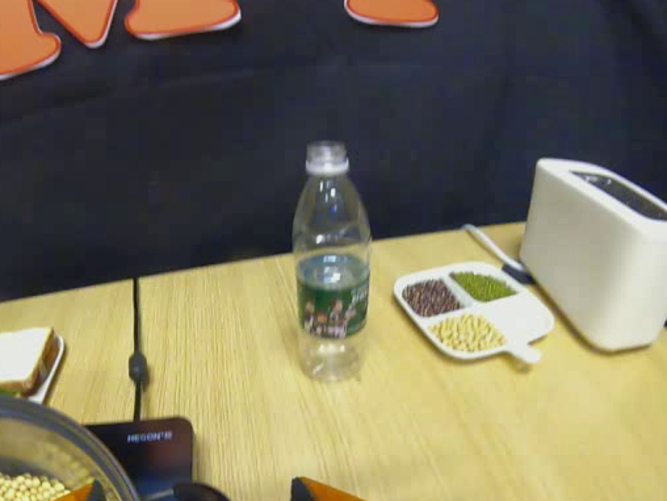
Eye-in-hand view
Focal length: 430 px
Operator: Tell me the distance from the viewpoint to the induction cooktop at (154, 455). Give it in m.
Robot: Somewhere near 0.222 m.
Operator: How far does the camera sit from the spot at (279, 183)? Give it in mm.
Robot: Roughly 611 mm.
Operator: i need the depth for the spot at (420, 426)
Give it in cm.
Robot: Approximately 31.4 cm.
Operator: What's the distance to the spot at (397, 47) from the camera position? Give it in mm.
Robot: Close to 581 mm.
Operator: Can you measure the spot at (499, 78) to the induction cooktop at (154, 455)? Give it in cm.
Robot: Roughly 78.6 cm in a straight line.
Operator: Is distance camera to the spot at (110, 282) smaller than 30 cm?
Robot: No
